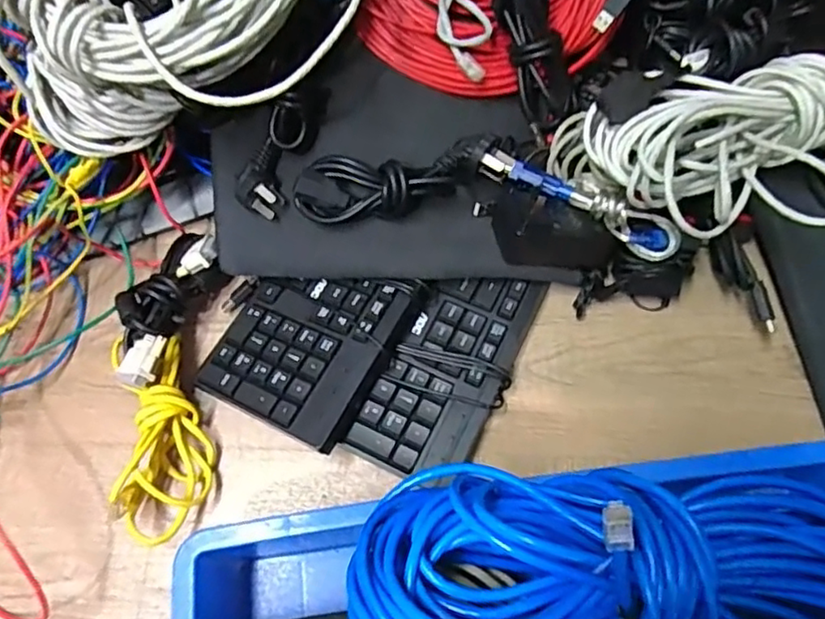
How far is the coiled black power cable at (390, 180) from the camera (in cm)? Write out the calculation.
Edges: (293, 196), (490, 170)
True span ≈ 15.4 cm
Span in pixels = sqrt((490 - 293)^2 + (196 - 170)^2) = 199 px
Focal length ≈ 630 px
Distance from the camera = focal length * true span / span in pixels = 630 * 15.4 / 199 = 48.8 cm
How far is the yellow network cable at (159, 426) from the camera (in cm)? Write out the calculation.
Edges: (178, 336), (147, 545)
True span ≈ 15.9 cm
Span in pixels = sqrt((178 - 147)^2 + (545 - 336)^2) = 211 px
Distance from the camera = focal length * true span / span in pixels = 630 * 15.9 / 211 = 47.5 cm
